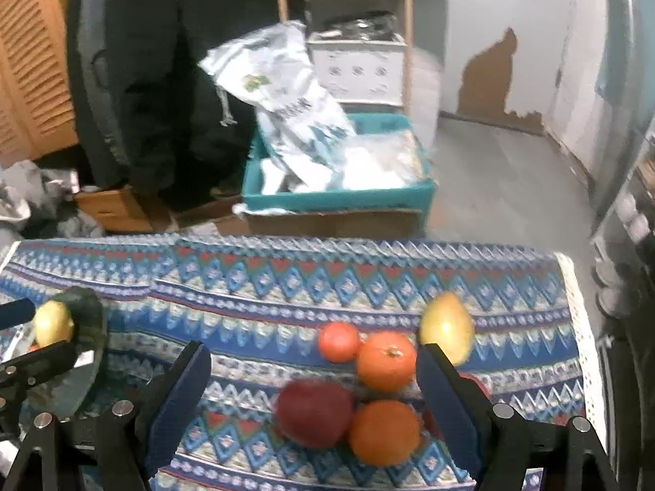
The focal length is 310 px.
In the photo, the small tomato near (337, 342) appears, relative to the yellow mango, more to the left.
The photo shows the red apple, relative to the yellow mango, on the left.
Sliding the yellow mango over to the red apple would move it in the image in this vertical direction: down.
